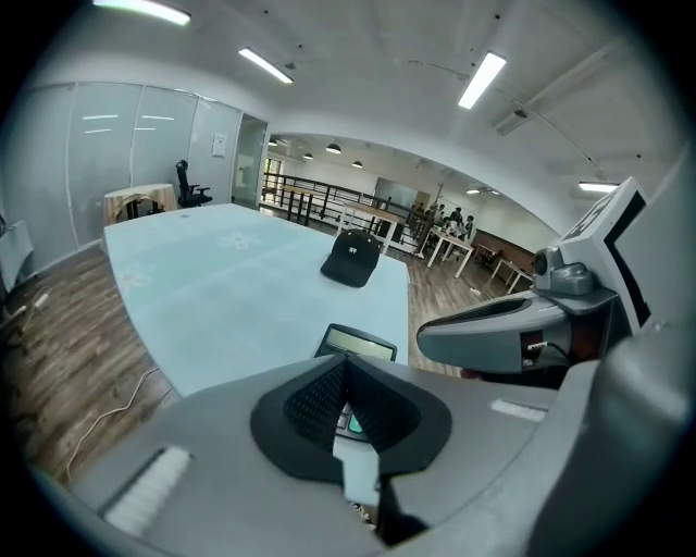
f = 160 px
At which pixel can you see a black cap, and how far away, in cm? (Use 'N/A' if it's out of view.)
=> 350,258, 51 centimeters
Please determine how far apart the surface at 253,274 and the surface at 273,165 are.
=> 656 centimeters.
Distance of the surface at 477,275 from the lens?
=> 392 centimeters.
